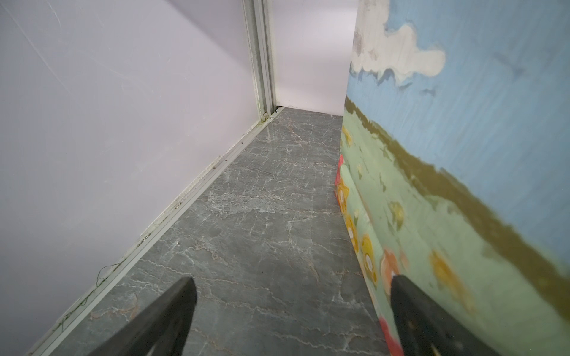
distance left right from fingers to the bag at (447, 154)? (Unit: centimetres)

6.7 to the right

For this image, determine the depth of the bag at (447, 154). (Unit: centimetres) Just the number.

8.3

Does the hand have to go higher or lower in its camera image to point at the bag at (447, 154)?

up

